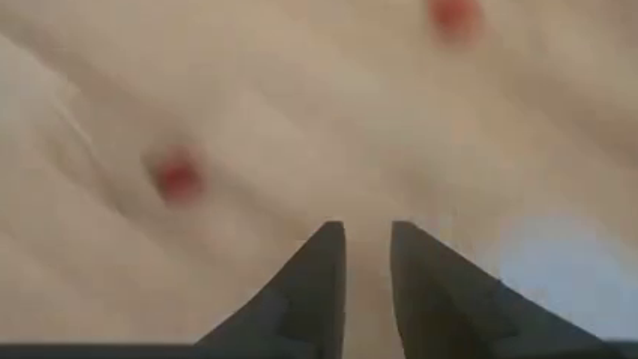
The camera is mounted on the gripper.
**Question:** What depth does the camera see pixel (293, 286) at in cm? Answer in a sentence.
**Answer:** The distance between the camera and pixel (293, 286) comes out to 7.5 cm.

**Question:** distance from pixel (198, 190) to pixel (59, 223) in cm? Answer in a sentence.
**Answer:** Between pixel (198, 190) and pixel (59, 223), the distance is 8.0 cm.

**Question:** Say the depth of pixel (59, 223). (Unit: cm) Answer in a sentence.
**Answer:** Looking through the camera, pixel (59, 223) is about 27.5 cm away.

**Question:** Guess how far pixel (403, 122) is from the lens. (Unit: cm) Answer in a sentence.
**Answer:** The range from the camera to pixel (403, 122) is 27.3 cm.

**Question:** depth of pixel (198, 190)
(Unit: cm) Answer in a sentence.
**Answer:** The estimated depth of pixel (198, 190) from the camera is 27.4 cm.

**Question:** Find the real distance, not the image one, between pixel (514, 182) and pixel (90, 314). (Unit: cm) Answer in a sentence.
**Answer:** A straight line from pixel (514, 182) to pixel (90, 314) would be 24.1 cm long.

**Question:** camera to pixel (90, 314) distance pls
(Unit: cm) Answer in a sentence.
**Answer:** In this image, the depth of pixel (90, 314) is roughly 26.8 cm.

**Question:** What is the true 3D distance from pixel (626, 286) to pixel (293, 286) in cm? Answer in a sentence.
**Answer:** Measured point to point, pixel (626, 286) and pixel (293, 286) are 24.9 cm apart.

